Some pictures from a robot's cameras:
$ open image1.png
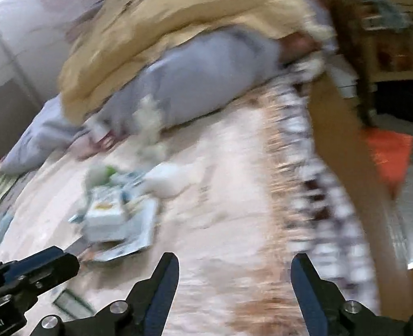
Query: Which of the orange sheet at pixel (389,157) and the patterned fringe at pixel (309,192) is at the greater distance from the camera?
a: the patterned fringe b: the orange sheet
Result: b
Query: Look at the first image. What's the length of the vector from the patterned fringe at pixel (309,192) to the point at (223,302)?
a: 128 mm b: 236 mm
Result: a
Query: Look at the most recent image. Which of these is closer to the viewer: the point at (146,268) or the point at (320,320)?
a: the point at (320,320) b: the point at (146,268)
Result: a
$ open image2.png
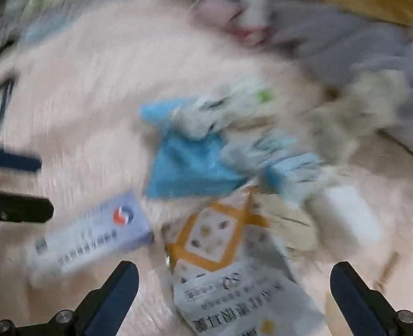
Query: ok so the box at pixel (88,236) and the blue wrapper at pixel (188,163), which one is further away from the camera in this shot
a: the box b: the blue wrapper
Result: b
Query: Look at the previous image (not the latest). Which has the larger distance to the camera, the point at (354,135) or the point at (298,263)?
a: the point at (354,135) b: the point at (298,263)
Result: a
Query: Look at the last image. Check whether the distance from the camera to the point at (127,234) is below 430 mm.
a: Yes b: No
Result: a
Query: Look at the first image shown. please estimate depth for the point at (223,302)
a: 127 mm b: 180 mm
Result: b
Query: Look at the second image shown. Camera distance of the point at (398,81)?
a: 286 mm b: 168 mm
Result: b
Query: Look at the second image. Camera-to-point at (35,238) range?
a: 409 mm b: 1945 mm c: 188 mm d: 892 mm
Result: c
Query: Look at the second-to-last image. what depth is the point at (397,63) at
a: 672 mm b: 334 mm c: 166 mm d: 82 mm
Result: a
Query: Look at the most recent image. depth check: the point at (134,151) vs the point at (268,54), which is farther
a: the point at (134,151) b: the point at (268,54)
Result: b
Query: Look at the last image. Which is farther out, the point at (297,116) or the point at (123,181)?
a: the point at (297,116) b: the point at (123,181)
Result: a
